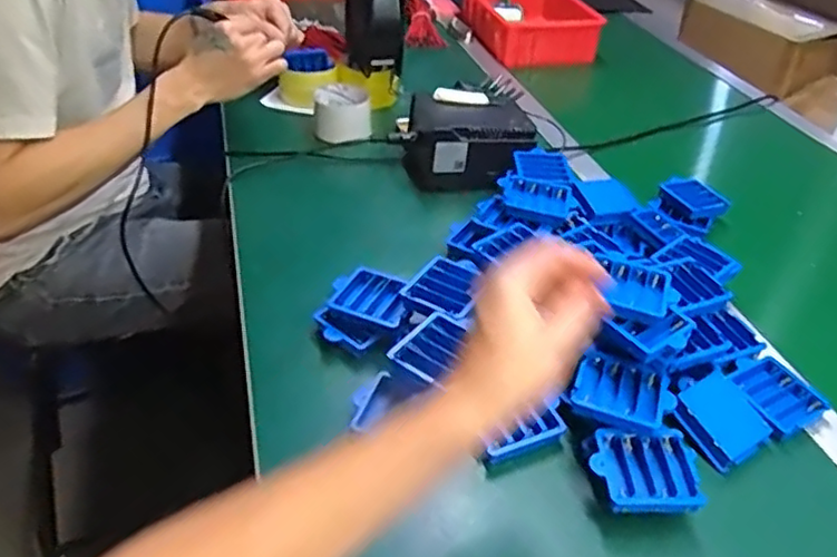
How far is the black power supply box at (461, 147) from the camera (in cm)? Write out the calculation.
Edges: (404, 144), (536, 143)
Real size ~ 17.2 cm
Apparent size = sqrt((536 - 404)**2 + (144 - 143)**2) = 132 px
Focal length ~ 690 px
Distance from the camera = focal length * real size / apparent size = 690 * 17.2 / 132 = 89.9 cm
